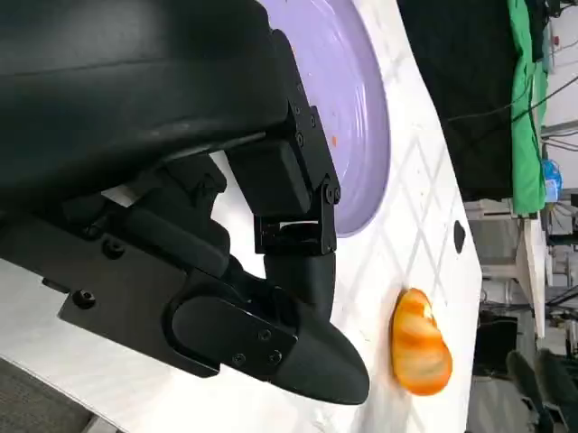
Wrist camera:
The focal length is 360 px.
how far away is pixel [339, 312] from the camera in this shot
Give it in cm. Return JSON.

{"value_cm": 30.4}

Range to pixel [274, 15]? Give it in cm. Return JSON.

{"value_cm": 24.4}

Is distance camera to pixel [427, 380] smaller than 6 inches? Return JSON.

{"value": false}

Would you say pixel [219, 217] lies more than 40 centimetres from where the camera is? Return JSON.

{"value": false}

